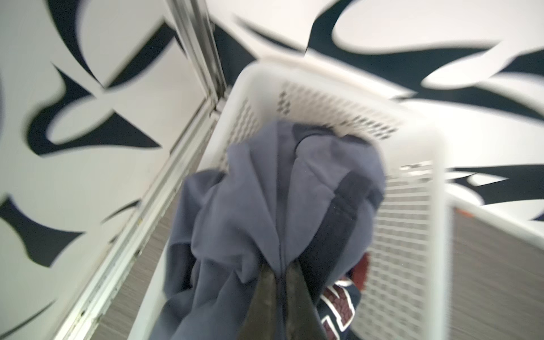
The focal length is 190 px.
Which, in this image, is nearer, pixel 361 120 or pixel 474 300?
pixel 361 120

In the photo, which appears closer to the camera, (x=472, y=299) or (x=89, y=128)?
(x=89, y=128)

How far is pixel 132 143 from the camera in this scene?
0.269m

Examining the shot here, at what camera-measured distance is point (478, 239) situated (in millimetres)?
317

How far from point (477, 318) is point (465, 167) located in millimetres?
211

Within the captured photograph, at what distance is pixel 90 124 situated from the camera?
0.208 metres

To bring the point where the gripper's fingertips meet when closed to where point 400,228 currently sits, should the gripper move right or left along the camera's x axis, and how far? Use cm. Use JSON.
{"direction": "right", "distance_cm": 14.2}

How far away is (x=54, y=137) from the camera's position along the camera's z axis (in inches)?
7.22

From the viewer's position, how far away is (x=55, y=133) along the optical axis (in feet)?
0.600

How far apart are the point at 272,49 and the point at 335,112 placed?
0.122 meters

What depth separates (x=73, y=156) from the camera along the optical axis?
0.206 meters

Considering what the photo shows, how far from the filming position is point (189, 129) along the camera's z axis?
0.368 meters

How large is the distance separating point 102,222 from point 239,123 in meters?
0.261

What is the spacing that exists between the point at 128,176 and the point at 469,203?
0.571m

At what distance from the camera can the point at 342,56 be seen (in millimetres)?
236

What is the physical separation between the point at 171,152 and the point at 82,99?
0.172 meters

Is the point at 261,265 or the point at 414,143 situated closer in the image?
the point at 261,265

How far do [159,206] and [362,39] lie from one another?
36.6 centimetres

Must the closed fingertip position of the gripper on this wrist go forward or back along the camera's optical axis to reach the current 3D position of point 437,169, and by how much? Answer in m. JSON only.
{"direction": "forward", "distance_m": 0.111}

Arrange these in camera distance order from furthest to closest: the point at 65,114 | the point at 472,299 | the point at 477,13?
the point at 472,299 → the point at 65,114 → the point at 477,13

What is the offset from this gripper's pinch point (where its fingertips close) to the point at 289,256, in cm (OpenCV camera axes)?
(0.6, -1.0, -0.7)

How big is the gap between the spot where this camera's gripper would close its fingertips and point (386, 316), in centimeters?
17.6

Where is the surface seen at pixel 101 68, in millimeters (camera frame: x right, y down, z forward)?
(-182, -91, 195)

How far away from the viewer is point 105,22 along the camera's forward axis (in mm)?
182

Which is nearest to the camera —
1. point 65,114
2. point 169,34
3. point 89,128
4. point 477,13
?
point 477,13

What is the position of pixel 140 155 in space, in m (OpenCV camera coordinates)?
(-0.212, -0.010, 0.292)

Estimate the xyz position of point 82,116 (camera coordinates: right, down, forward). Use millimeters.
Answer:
(-204, -45, 197)
